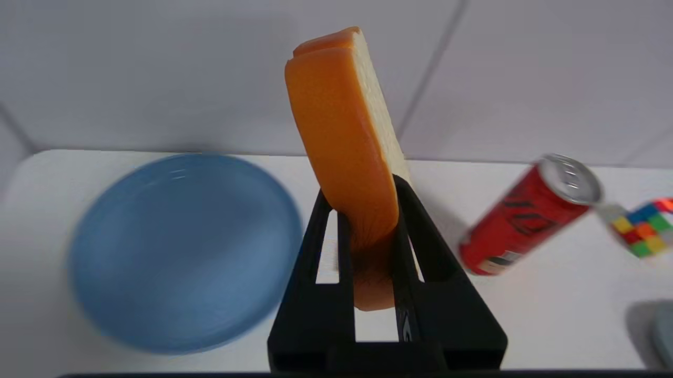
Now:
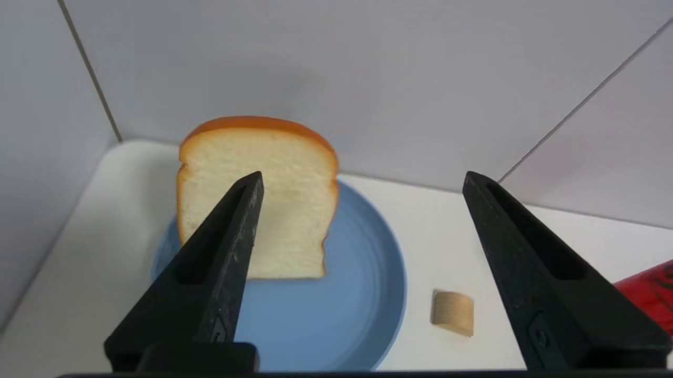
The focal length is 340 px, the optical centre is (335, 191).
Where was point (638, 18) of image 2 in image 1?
out of view
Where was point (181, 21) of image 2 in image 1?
[59, 36]
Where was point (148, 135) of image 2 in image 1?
[63, 143]
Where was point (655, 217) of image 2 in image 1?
[537, 155]
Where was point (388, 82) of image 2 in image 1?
[262, 67]
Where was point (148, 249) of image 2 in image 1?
[71, 242]
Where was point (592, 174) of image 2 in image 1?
[468, 124]
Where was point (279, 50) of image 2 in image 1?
[157, 51]
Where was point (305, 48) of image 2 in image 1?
[179, 47]
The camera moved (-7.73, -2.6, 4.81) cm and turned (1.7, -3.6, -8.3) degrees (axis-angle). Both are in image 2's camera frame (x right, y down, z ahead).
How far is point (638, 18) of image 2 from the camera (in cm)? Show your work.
Match in image 1: out of view, so can't triangulate
Estimated depth ≈ 23.3 cm
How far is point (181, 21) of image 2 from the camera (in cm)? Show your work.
Match in image 1: (59, 36)
Lens distortion: small
Corrected for the turn = (59, 36) rotated by (-1.7, 3.6, 8.3) degrees = (119, 20)
Disparity in x = 119 - 181 = -62 px
Pixels from centre = 119 - 335 = -216 px
Depth = (focal length × move right - pixels from centre × move ahead) / disparity = (340 × (-7.73) - (-216) × 4.81) / (-62) = (-2628.2 - (-1038.96)) / (-62) = -1589.24 / (-62) = 25.6 cm
